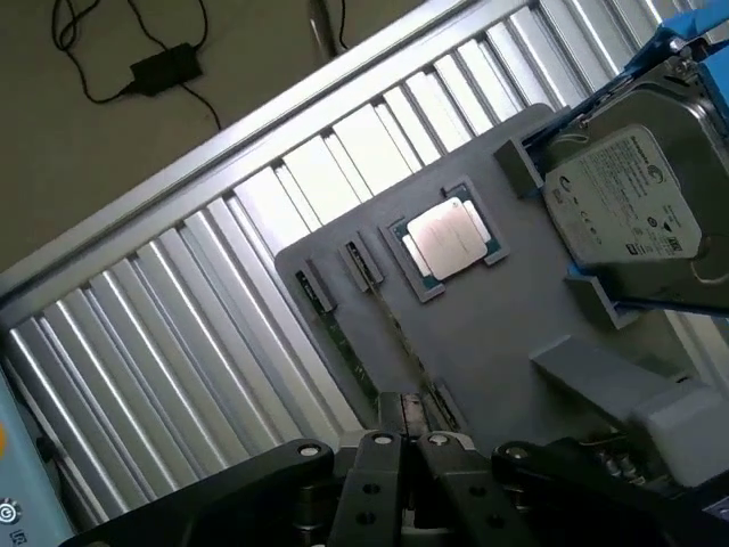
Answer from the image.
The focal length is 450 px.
- How far back from the lens is the processor chip at x=447, y=239? Write numbers in words.
- twenty-eight centimetres
- Is the grey tray at x=490, y=331 less than 70 centimetres from the camera? Answer yes or no.
- yes
- Which of these is closer to the viewer: the hard drive at x=632, y=205 or point x=408, y=325?
- the hard drive at x=632, y=205
- camera to the ram at x=340, y=343 distance pls
Write numbers in words.
- twenty-nine centimetres
- For this image, determine the depth of point x=165, y=144. Write numbers in words.
- one hundred seventeen centimetres
- What's the z-distance of point x=637, y=438 from the camera? Write numbers in words.
- seventeen centimetres
- How far into the scene is point x=33, y=487, counting from the camera? Write numbers in words.
- twenty-eight centimetres
